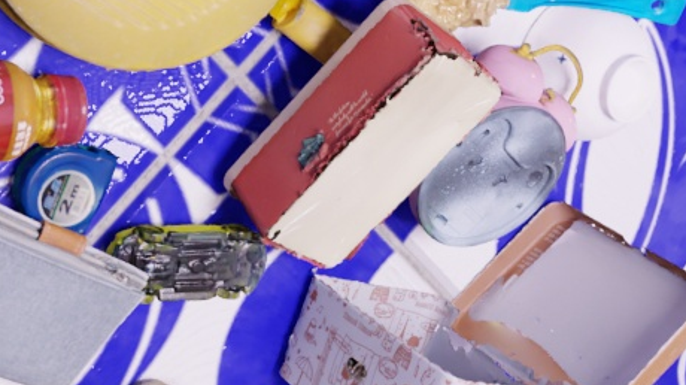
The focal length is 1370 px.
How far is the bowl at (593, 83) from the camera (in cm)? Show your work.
Endpoints: (524, 43), (653, 43)
Real size ≈ 9.4 cm
Size in pixels = 653 − 524 = 129 px
Depth = focal length × real size / size in pixels = 1370 × 9.4 / 129 = 99.8 cm
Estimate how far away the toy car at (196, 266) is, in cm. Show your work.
Endpoints: (107, 251), (266, 251)
Real size ≈ 10.0 cm
Size in pixels = 266 − 107 = 159 px
Depth = focal length × real size / size in pixels = 1370 × 10.0 / 159 = 86.2 cm
